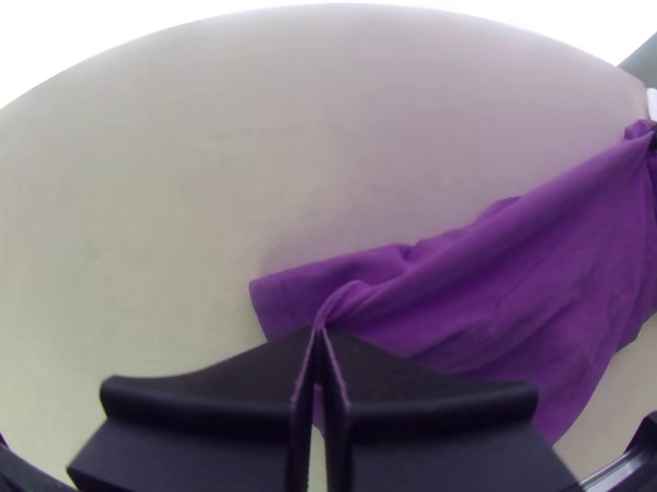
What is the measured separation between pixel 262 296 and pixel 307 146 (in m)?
0.10

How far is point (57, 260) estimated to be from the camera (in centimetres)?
15.1

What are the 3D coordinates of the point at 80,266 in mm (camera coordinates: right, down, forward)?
(-156, 12, 153)

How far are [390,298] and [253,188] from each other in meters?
0.10

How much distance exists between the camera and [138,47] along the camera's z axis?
191mm

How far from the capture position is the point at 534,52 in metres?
0.27

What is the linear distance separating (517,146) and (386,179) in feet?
0.43

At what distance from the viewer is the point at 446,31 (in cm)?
24.0

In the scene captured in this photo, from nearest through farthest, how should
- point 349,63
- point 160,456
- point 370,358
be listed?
1. point 160,456
2. point 370,358
3. point 349,63

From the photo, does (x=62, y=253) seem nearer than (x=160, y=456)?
No

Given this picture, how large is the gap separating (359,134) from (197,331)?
0.16 metres

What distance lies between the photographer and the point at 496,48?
9.81 inches

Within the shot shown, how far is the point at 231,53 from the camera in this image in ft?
0.65

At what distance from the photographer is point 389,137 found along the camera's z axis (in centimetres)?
20.0

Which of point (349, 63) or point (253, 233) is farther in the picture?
point (349, 63)

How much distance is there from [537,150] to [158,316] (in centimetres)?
31.3

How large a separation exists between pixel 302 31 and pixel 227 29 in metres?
0.06

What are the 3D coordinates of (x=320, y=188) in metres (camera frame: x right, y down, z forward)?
(-0.005, -0.034, 0.185)

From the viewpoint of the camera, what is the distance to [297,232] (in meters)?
0.18

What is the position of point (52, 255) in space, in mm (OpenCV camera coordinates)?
(-184, 5, 151)

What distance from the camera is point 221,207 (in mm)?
174

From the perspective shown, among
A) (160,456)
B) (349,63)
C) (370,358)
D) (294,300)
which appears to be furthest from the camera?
(349,63)

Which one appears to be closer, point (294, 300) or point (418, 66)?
point (294, 300)
